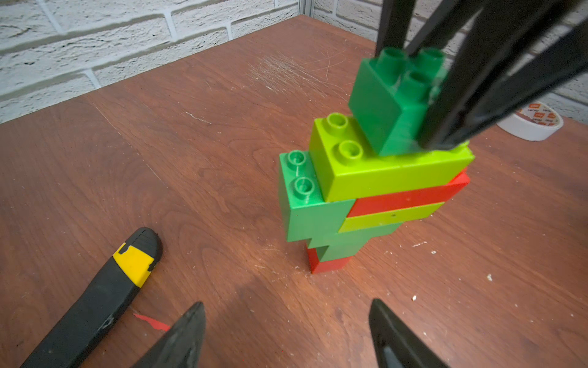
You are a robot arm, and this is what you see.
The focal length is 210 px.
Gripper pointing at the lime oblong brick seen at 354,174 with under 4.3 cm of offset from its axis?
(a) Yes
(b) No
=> b
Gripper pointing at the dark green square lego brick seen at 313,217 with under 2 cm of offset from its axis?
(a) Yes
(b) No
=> b
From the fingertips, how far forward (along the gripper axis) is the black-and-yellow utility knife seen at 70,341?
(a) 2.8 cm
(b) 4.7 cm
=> a
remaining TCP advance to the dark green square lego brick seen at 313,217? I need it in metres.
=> 0.019 m
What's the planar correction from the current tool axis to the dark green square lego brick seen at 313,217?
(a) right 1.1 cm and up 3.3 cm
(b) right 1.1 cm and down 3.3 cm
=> a
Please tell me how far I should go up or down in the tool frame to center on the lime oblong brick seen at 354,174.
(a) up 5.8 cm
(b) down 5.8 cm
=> a
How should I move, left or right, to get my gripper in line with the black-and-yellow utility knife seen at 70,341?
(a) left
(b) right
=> a
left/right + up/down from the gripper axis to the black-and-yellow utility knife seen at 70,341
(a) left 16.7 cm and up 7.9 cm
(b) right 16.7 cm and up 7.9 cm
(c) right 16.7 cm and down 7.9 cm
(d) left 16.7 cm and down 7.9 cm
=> d
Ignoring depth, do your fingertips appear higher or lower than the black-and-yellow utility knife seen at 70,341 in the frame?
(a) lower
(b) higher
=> b
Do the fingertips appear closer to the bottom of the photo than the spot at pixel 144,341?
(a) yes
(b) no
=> b
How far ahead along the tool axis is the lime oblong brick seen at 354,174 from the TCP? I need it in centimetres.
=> 0.8 cm
